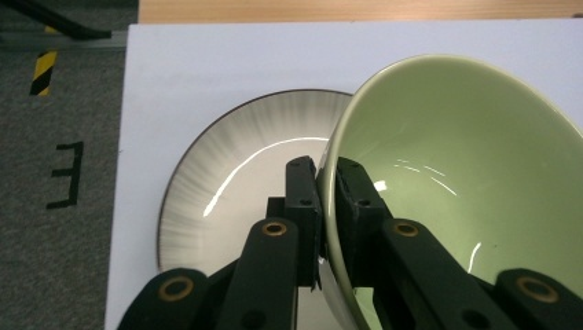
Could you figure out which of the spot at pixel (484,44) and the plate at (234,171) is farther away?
The more distant is the spot at pixel (484,44).

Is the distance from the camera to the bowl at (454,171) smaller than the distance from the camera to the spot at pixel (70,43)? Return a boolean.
true

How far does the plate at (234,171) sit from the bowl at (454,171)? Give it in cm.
My estimate is 12.5 centimeters.

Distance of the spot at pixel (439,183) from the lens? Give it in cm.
14.5 centimeters.

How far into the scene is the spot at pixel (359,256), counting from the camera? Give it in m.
0.075 meters or so.

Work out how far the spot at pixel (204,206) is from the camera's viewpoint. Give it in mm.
The spot at pixel (204,206) sits about 178 millimeters away.

